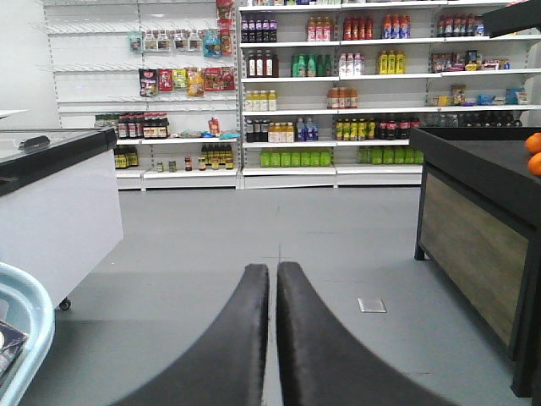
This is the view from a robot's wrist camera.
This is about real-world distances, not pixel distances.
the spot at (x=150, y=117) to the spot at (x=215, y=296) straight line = 2.47m
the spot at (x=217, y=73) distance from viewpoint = 4.03m
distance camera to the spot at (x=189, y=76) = 4.05m
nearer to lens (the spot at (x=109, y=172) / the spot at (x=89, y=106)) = the spot at (x=109, y=172)
